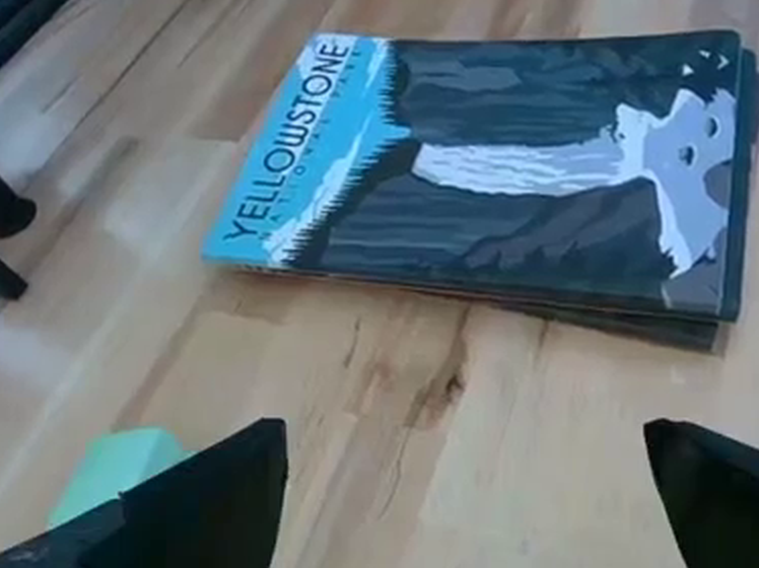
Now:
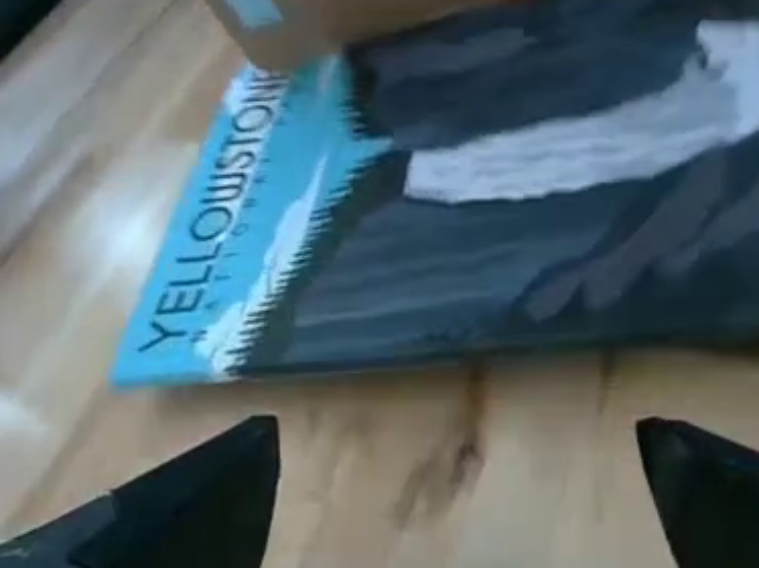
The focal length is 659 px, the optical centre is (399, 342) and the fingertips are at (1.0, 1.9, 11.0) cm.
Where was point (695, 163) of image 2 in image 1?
[584, 194]
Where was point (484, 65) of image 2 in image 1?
[482, 91]
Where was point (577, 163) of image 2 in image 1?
[519, 177]
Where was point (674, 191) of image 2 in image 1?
[567, 208]
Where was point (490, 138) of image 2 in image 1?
[472, 146]
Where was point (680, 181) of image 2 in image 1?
[573, 203]
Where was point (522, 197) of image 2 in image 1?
[481, 191]
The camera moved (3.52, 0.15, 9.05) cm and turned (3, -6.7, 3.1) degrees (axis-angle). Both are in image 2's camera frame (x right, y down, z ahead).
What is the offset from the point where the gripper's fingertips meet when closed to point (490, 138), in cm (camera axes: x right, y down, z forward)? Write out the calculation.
Match in image 1: (472, 146)
Lens distortion: small
Corrected for the turn = (472, 146) rotated by (-3, 6.7, -3.1) degrees = (540, 174)
Parallax in x = 540 - 490 = 50 px
Pixels from centre = 540 - 399 = 141 px
Depth = (focal length * move right - pixels from centre * move ahead) / parallax = (659 * 3.52 - 141 * 9.05) / 50 = (2319.68 - 1276.05) / 50 = 1043.63 / 50 = 20.9 cm
Right of the camera = (x - centre x) * depth / focal length = (490 - 399) * 20.9 / 659 = 2.9 cm
Down from the camera = (y - centre y) * depth / focal length = (138 - 342) * 20.9 / 659 = -6.5 cm
Offset = (right, down, depth) - fingertips = (2.9, -6.5, 20.9) - (1.0, 1.9, 11.0) = (1.9, -8.4, 9.9) cm
Between the fingers? no
